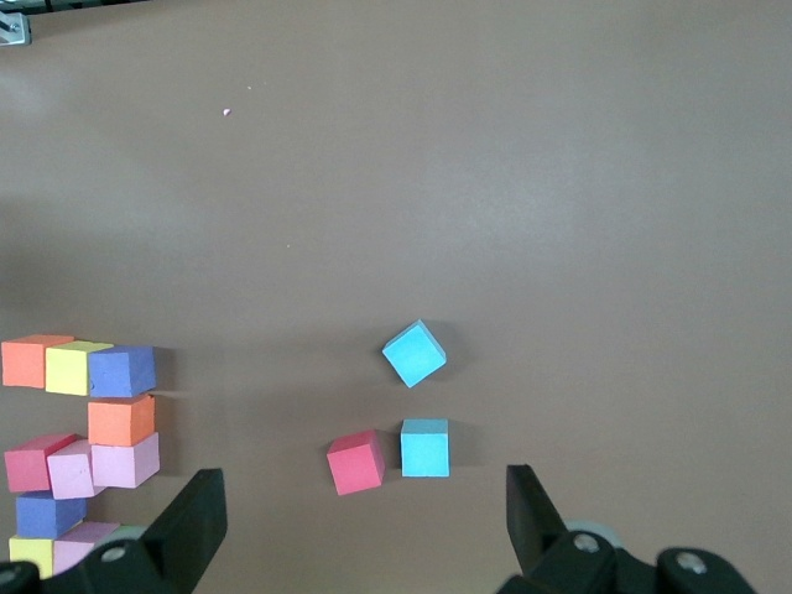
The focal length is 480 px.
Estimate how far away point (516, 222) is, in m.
0.65
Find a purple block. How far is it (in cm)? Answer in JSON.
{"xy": [119, 467], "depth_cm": 66.0}
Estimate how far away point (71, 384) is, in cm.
65.1
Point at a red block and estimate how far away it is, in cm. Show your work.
Pixel: (26, 469)
Endpoints: (40, 438), (43, 491)
Apparent size = √((43 - 40)² + (491 - 438)²) = 53 px
True size ≈ 7.5 cm
Depth = focal length × true size / apparent size = 480 × 7.5 / 53 = 67.9 cm
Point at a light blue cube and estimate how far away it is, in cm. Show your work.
Pixel: (416, 355)
Endpoints: (399, 333), (429, 374)
Apparent size = √((429 - 399)² + (374 - 333)²) = 51 px
True size ≈ 6.5 cm
Depth = focal length × true size / apparent size = 480 × 6.5 / 51 = 61.2 cm
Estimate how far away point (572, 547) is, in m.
0.10
